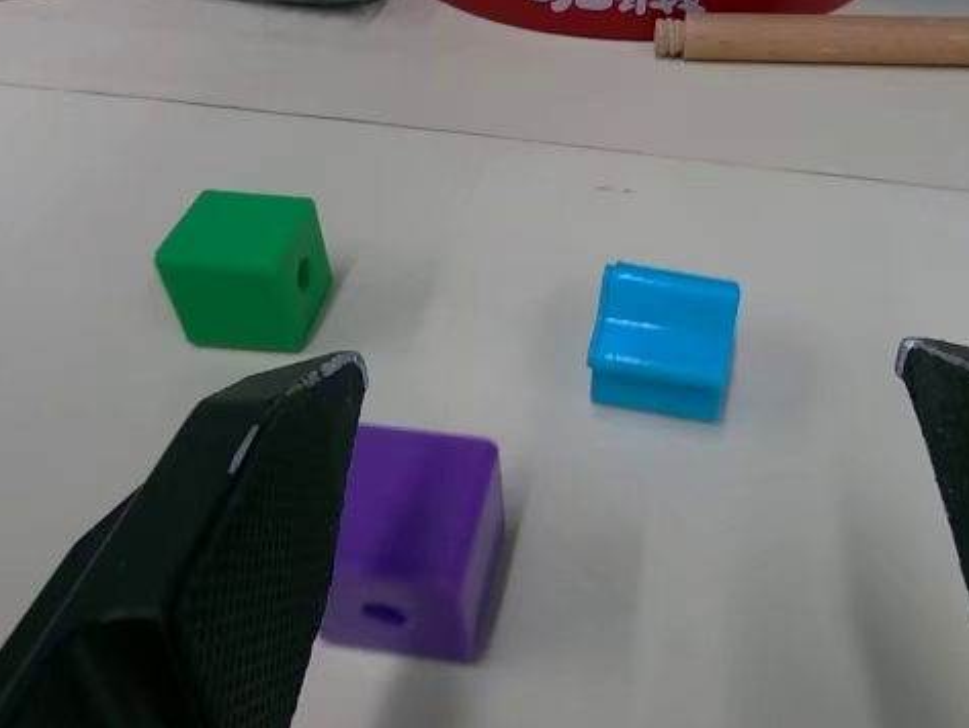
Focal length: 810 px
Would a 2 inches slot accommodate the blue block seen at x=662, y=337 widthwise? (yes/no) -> Yes.
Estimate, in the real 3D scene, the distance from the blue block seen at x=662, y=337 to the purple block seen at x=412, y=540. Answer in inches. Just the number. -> 3
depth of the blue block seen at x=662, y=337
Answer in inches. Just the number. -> 7
